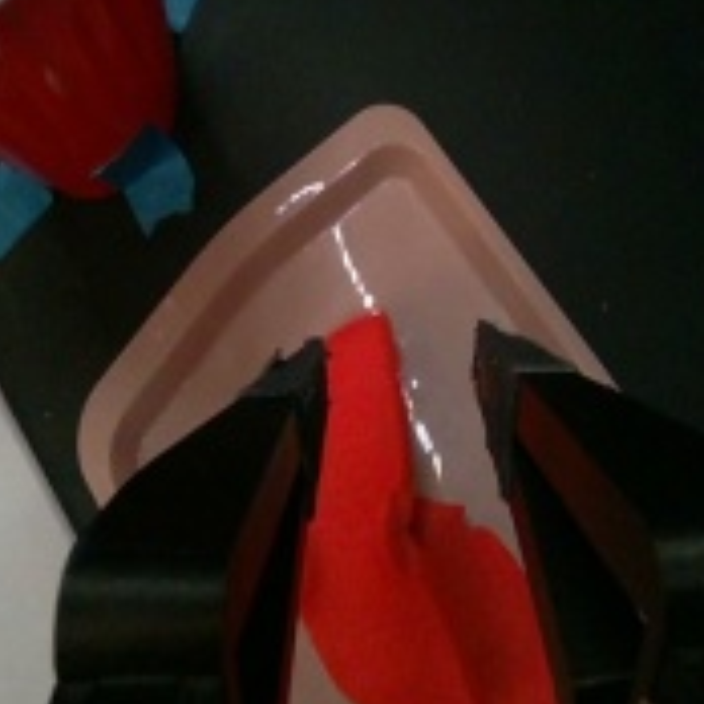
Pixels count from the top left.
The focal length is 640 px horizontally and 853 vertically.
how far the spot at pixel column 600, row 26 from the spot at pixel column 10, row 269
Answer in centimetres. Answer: I get 22.7 cm.
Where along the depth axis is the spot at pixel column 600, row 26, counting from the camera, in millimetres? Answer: Maybe 232 mm.
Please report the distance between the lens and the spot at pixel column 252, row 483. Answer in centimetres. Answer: I'd say 8.8 cm.
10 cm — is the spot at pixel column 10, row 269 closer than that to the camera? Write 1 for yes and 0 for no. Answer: 0
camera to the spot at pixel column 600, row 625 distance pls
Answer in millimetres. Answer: About 107 mm from the camera.
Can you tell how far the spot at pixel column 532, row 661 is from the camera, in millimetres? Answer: Looks like 195 mm.
